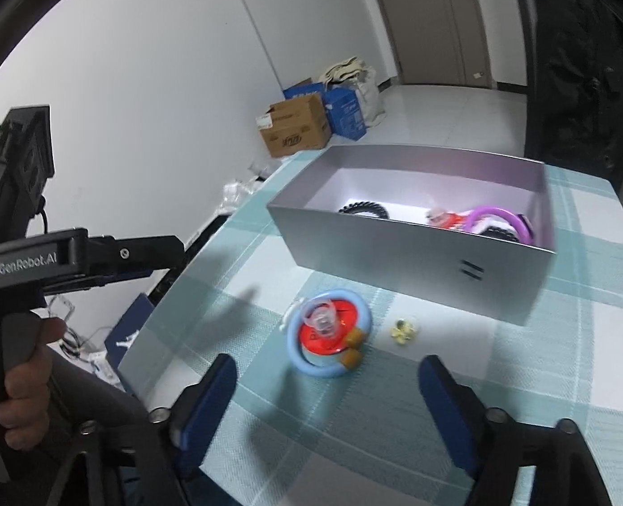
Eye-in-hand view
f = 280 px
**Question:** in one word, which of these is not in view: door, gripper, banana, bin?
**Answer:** banana

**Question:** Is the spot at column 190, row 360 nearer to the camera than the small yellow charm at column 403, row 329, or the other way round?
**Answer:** small yellow charm at column 403, row 329

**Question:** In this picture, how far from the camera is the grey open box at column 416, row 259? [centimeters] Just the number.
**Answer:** 14.6

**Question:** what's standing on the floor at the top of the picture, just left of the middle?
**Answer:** it's a brown cardboard box next to a blue one.

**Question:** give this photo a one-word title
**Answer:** trinkets

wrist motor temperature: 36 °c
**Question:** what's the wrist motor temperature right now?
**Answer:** 36 °c

